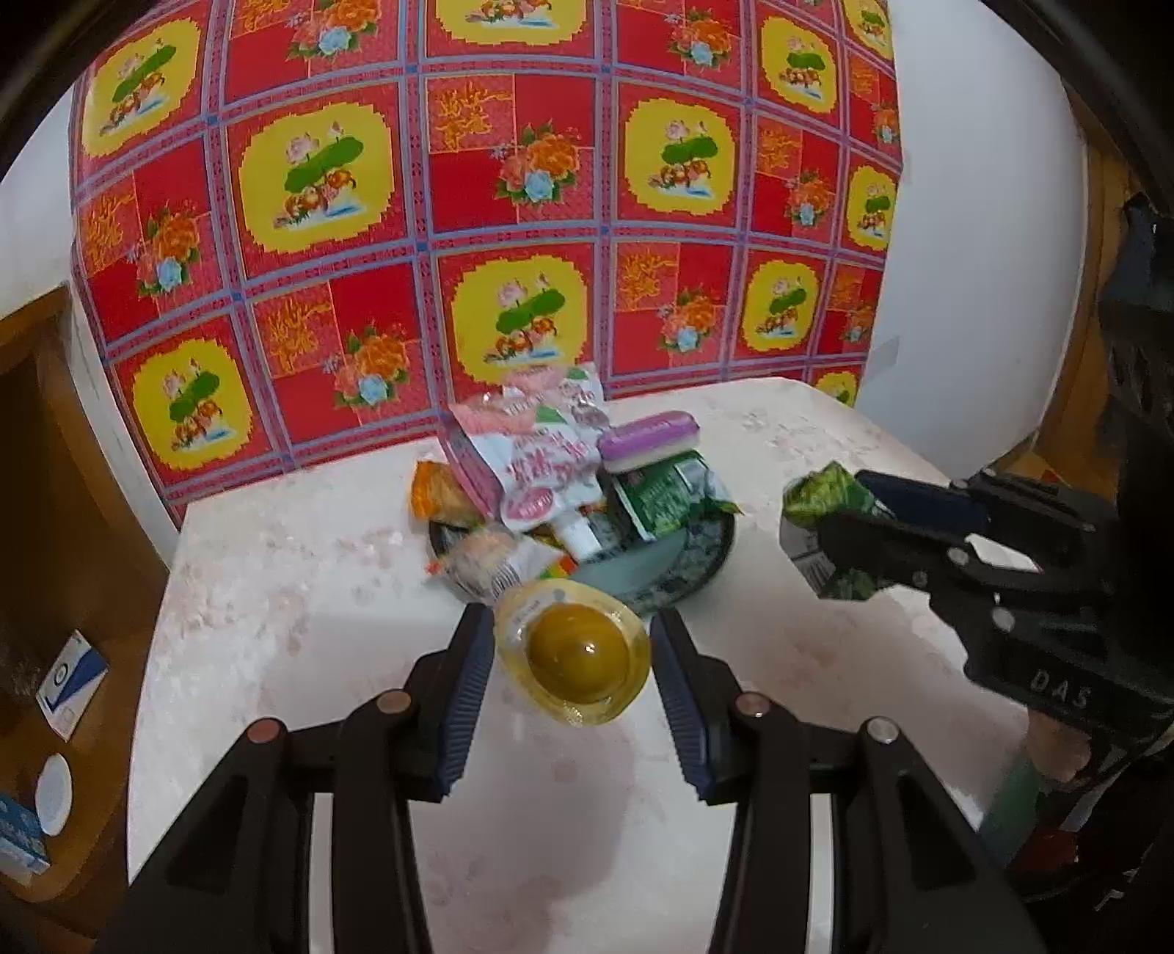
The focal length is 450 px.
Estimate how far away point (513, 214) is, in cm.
29.0
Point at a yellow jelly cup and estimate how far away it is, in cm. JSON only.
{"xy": [573, 649], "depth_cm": 10.6}
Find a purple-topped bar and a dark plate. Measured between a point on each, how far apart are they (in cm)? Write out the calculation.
Purple-topped bar: pixel (649, 440), depth ≈ 23.9 cm
Dark plate: pixel (697, 564), depth ≈ 22.8 cm
Gap across the image ≈ 7.0 cm
Depth gap = 23.9 − 22.8 = 1.1 cm
Straight-line distance = √(gap across the image² + depth gap²) = √(7.0² + 1.1²) = 7.1 cm
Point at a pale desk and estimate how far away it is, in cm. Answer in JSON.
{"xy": [294, 586], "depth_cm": 22.9}
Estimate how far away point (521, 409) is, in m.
0.24
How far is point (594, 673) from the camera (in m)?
0.10
